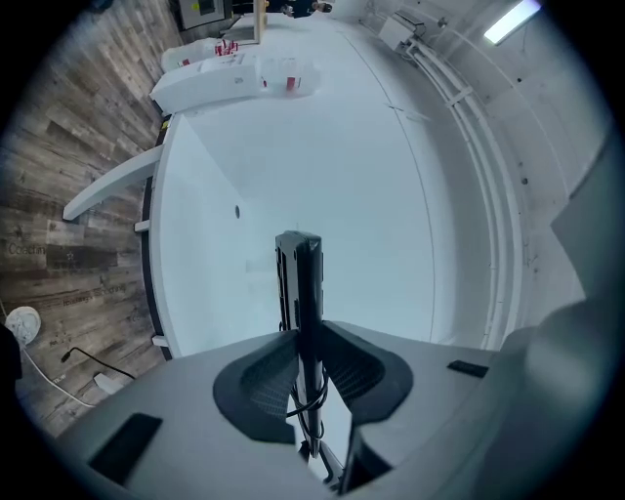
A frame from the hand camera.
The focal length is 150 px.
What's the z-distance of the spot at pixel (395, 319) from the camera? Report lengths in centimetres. 104.3 cm
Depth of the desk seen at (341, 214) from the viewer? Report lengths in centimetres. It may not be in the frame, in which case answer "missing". 95.7 cm
